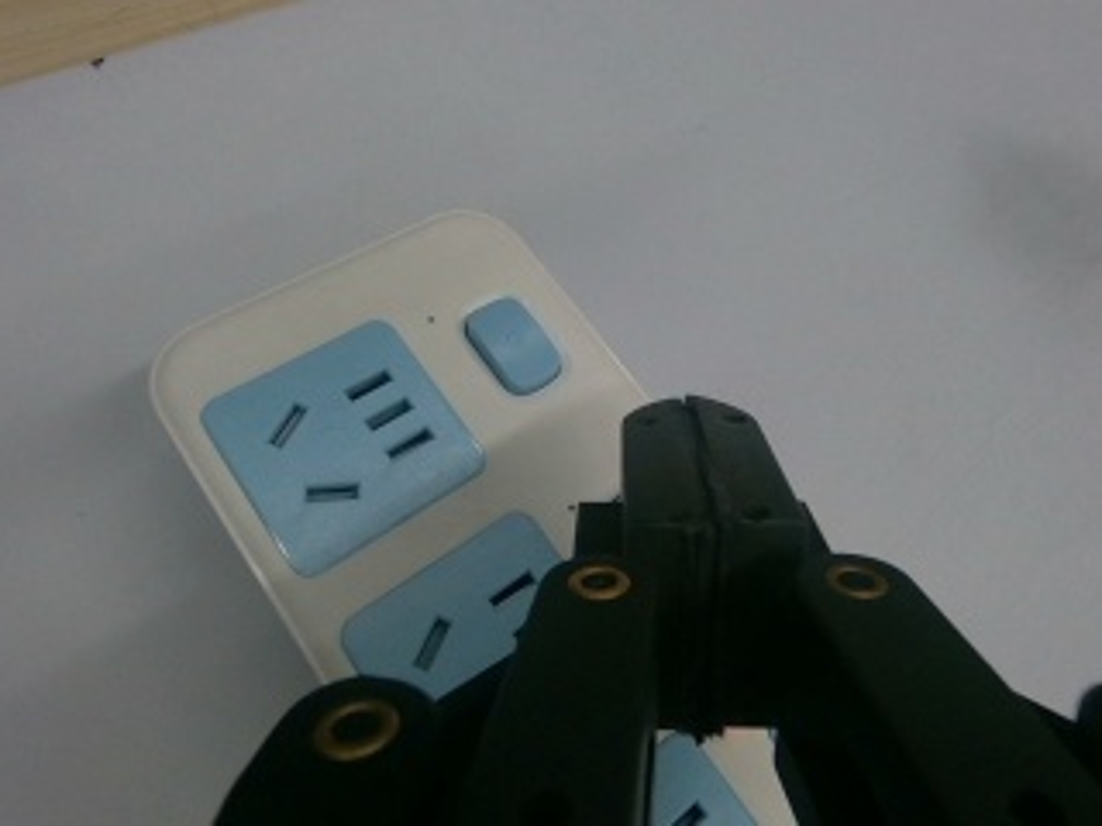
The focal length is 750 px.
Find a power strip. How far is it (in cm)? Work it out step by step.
Pixel: (401, 294)
Opposite edges: (243, 556), (602, 338)
Size in pixels = sqrt((602 - 243)^2 + (556 - 338)^2) = 420 px
True size: about 6.9 cm
Distance = focal length * true size / size in pixels = 750 * 6.9 / 420 = 12.3 cm
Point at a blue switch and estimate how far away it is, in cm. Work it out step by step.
Pixel: (511, 345)
Opposite edges: (485, 306), (543, 388)
Size in pixels = sqrt((543 - 485)^2 + (388 - 306)^2) = 100 px
True size: about 1.8 cm
Distance = focal length * true size / size in pixels = 750 * 1.8 / 100 = 13.5 cm
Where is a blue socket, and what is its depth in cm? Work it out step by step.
Pixel: (339, 442)
Opposite edges: (250, 497), (433, 381)
Size in pixels = sqrt((433 - 250)^2 + (497 - 381)^2) = 217 px
True size: about 3.4 cm
Distance = focal length * true size / size in pixels = 750 * 3.4 / 217 = 11.8 cm
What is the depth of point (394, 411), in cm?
12.4
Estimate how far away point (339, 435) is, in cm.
12.0
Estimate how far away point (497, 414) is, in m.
0.13
